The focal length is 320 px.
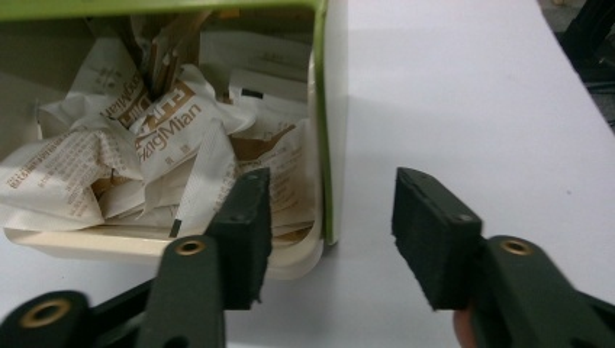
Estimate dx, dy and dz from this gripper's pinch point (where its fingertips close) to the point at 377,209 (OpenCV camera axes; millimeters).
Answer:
(32, 12, 70)

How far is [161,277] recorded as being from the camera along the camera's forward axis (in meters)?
0.061

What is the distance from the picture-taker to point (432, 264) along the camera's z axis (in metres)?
0.077

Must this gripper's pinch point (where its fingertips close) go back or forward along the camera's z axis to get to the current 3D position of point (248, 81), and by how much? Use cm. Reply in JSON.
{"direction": "forward", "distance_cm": 2.5}

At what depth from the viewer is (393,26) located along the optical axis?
0.285 m

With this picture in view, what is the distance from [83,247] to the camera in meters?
0.119

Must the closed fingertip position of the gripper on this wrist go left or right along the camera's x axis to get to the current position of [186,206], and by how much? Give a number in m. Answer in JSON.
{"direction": "left", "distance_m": 0.047}

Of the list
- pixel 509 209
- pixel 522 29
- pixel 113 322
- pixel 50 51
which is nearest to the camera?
pixel 113 322

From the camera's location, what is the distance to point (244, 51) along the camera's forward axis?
0.146m

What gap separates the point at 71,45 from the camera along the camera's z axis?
0.155 metres

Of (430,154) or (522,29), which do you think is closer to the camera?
(430,154)

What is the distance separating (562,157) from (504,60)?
9.6 cm

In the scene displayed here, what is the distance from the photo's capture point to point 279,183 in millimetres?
123

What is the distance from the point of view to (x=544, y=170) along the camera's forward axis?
184mm

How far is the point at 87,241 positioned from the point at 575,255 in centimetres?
22.1

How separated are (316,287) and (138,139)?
4.26 inches

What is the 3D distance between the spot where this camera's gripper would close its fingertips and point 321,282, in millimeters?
69

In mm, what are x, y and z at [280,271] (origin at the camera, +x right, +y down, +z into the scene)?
(-8, 29, 95)

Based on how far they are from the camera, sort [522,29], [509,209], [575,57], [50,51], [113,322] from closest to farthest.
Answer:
1. [113,322]
2. [50,51]
3. [509,209]
4. [522,29]
5. [575,57]

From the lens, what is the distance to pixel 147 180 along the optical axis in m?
0.125

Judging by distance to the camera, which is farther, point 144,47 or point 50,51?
point 144,47

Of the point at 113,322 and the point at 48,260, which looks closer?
the point at 113,322

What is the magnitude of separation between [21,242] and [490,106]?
0.878 ft

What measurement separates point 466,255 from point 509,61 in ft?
0.767

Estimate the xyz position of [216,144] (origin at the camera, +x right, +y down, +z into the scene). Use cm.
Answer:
(-3.1, -1.1, 10.8)

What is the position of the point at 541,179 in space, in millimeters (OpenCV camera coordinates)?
(137, 2, 181)

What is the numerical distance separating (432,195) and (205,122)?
0.289 ft
